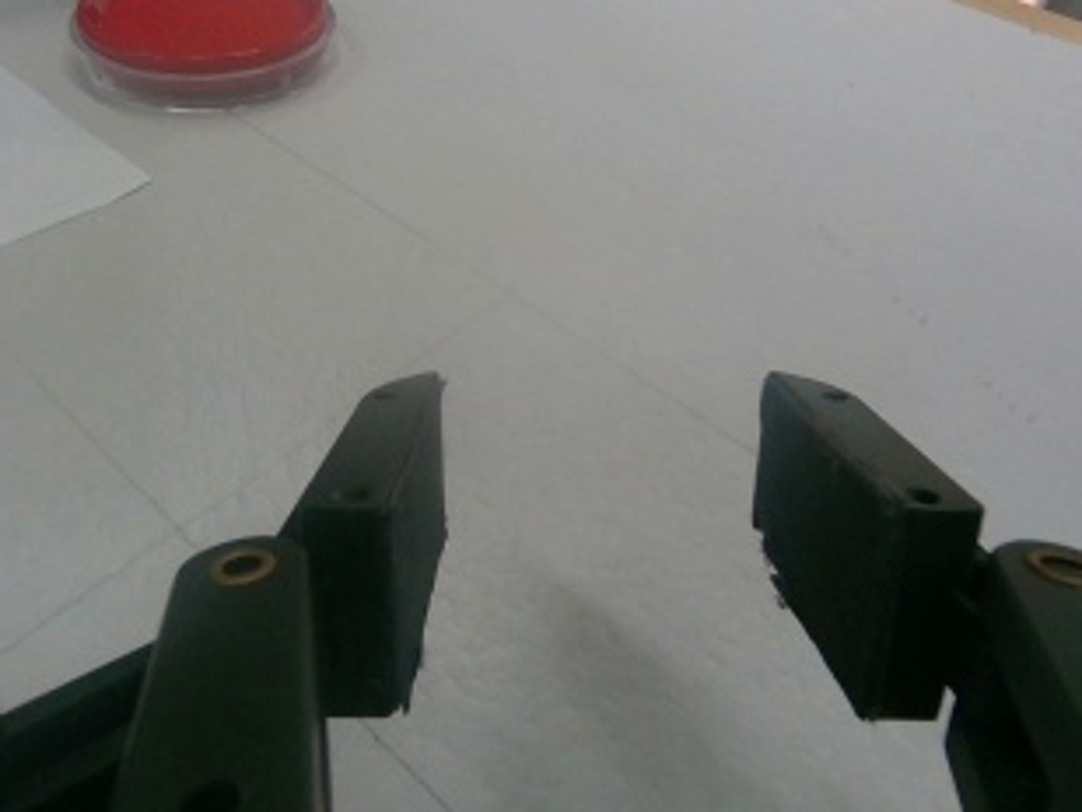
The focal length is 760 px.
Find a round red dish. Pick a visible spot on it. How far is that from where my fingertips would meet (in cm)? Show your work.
Where the fingertips would meet: at (594, 435), depth: about 11.2 cm
Round red dish: at (194, 36), depth: about 23.2 cm
Forward = object depth - fingertip depth = 23.2 - 11.2 = 12.0 cm
Right of the fingertips: about -11.3 cm
Down from the fingertips: about -11.5 cm
Distance = sqrt(forward^2 + right^2 + down^2) = sqrt(12.0^2 + (-11.3)^2 + (-11.5)^2) = 20.1 cm
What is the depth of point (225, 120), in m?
0.23
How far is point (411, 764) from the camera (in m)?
0.12
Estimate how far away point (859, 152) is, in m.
0.25
